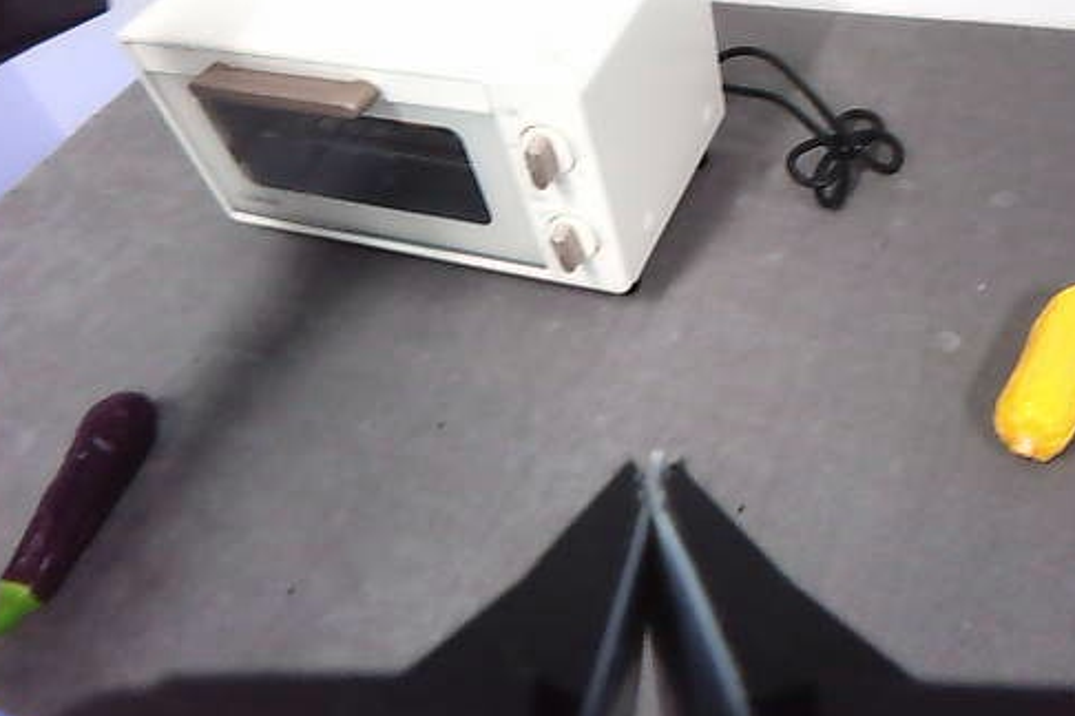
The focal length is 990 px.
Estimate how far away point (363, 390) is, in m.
0.711
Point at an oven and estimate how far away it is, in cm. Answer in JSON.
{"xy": [432, 76], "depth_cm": 60.3}
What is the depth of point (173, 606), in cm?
61.3
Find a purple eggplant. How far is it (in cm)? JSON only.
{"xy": [78, 487], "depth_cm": 64.5}
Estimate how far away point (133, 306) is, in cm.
80.4
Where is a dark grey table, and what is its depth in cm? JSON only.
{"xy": [819, 387], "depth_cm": 65.5}
